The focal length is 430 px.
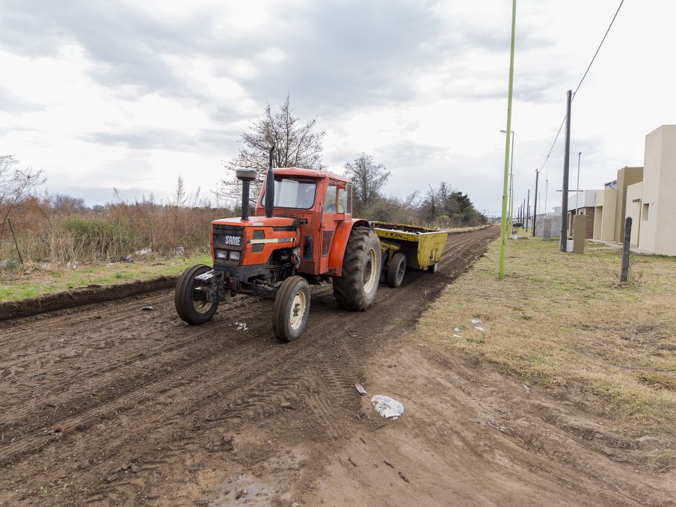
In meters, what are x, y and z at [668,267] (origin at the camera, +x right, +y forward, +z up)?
(10.87, 14.08, -0.46)

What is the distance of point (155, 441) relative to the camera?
3.16 meters

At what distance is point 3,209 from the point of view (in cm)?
939

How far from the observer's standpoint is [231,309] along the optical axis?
23.1 feet

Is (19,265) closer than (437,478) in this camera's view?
No

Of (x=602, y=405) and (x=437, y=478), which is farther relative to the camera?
(x=602, y=405)

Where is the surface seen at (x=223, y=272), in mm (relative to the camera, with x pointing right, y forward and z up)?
(-1455, 5405, -243)

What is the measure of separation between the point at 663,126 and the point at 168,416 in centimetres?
2088

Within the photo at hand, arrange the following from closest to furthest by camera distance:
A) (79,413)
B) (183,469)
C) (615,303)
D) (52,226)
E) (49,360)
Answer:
1. (183,469)
2. (79,413)
3. (49,360)
4. (615,303)
5. (52,226)

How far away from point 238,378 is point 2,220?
330 inches

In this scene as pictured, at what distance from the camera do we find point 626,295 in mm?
9221

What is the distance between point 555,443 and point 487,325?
128 inches

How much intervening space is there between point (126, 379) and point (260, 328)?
6.98 feet

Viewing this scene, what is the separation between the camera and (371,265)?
7924 millimetres

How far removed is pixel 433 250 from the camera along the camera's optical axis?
11321 mm

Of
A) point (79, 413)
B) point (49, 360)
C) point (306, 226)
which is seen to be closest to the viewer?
point (79, 413)

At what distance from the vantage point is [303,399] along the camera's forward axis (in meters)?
3.94

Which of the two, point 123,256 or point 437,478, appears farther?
point 123,256

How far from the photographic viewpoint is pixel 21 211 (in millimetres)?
9972

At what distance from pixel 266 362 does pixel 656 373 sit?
445 centimetres

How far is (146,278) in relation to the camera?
882cm

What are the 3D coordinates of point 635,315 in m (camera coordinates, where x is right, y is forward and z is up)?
(5.18, 7.46, -1.09)

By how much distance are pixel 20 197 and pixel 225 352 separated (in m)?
8.05
